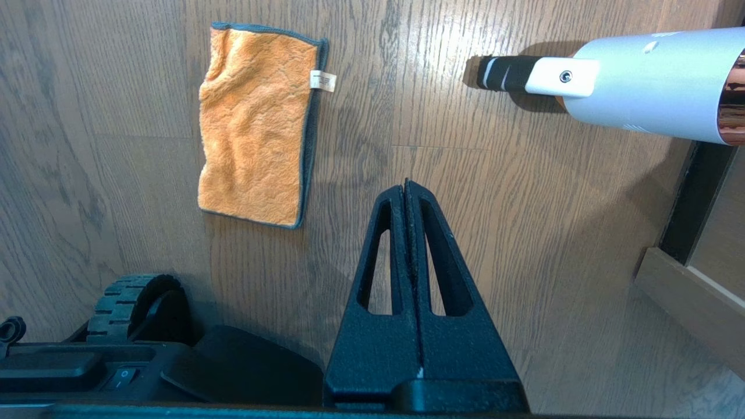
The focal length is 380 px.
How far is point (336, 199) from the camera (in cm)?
49.6
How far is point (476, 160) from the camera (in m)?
0.472
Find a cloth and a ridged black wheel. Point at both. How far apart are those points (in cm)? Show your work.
Cloth: pixel (257, 96), depth ≈ 44.3 cm
Ridged black wheel: pixel (132, 293), depth ≈ 45.9 cm
Difference across the image ≈ 28.5 cm
Depth difference = 45.9 - 44.3 = 1.6 cm
Straight-line distance = sqrt(difference across the image^2 + depth difference^2) = sqrt(28.5^2 + 1.6^2) = 28.5 cm
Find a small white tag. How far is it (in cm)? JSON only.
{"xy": [322, 79], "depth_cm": 43.3}
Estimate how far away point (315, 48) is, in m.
0.422
